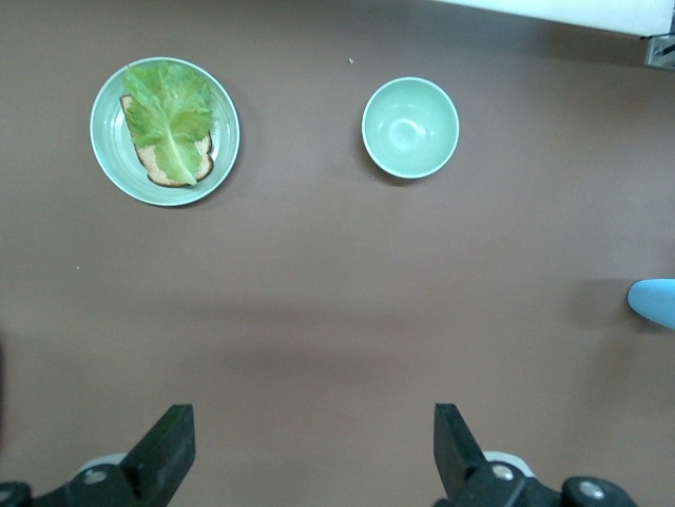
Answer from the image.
**Which one's nearer, the spot at pixel (528, 330) or the spot at pixel (113, 142)?
a) the spot at pixel (113, 142)
b) the spot at pixel (528, 330)**
a) the spot at pixel (113, 142)

**Depth reading at the spot at pixel (285, 351)?
a) 129 cm
b) 62 cm
c) 271 cm
d) 567 cm**
b) 62 cm

**In this image, is the spot at pixel (286, 279) over 100 cm away from the camera?
a) No
b) Yes**
a) No

**Please report the distance between the lens and the spot at pixel (54, 212).
a) 29 cm
b) 116 cm
c) 58 cm**
c) 58 cm

**what depth is the spot at pixel (297, 184) at
a) 122 cm
b) 60 cm**
b) 60 cm

**Where along the depth axis is the spot at pixel (277, 40), counting from the camera?
a) 41 cm
b) 58 cm
c) 29 cm
d) 82 cm**
b) 58 cm

